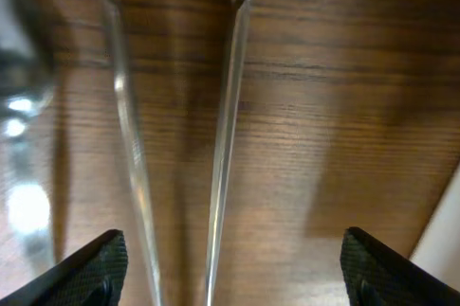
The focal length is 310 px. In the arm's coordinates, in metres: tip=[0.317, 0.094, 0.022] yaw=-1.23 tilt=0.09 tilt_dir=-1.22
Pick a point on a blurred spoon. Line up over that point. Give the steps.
Blurred spoon: at (13, 107)
Spot straight below the gripper: (226, 183)
Gap right in the picture ≈ -0.070 m
Gap up in the picture ≈ 0.035 m
Picture right, in the arm's axes = (cos(yaw), sin(yaw)) = (cos(-1.23), sin(-1.23)) = (0.334, -0.942)
Picture up, in the arm's axes = (-sin(yaw), cos(yaw)) = (0.942, 0.334)
Move = gap right * picture right + gap up * picture up = -0.070 * (0.334, -0.942) + 0.035 * (0.942, 0.334) = (0.010, 0.078) m
Target = tip + move = (0.317, 0.094) + (0.010, 0.078) = (0.327, 0.172) m
Length of the move = sqrt(0.010^2 + 0.078^2) = 0.079 m
Lined up before the move (within 0.02 m)? 0.079 >= 0.02, so no
